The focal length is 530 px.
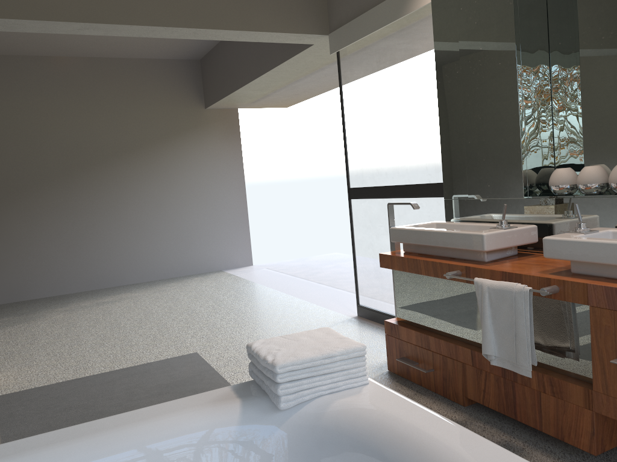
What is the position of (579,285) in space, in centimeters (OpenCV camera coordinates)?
(99, 22, 196)

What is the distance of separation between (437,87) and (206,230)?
5030 mm

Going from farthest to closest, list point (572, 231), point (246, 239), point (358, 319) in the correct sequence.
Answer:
point (246, 239), point (358, 319), point (572, 231)

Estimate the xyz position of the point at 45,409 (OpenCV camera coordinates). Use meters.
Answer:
(-1.49, 1.05, 3.03)

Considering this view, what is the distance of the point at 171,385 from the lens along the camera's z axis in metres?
3.24

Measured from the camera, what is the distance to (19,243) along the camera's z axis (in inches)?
259

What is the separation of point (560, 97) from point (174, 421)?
2.37m

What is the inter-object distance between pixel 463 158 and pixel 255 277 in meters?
4.28

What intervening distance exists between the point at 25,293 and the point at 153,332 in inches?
119

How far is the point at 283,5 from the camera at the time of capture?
13.4 ft

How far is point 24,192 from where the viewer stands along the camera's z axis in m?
6.58

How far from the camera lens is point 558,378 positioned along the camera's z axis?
209 centimetres

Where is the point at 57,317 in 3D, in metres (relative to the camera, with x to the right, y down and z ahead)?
(-2.56, 0.94, 5.46)

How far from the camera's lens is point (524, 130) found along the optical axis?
2683 millimetres

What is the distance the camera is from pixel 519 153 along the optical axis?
2689 millimetres

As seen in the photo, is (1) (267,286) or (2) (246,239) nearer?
(1) (267,286)

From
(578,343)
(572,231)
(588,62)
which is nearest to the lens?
(578,343)

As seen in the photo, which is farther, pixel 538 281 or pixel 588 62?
pixel 588 62

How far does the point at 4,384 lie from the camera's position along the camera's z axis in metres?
3.53

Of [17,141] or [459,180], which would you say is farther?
[17,141]

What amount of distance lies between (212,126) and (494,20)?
213 inches

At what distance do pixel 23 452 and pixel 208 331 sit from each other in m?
3.00

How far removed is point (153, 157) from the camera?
23.8ft
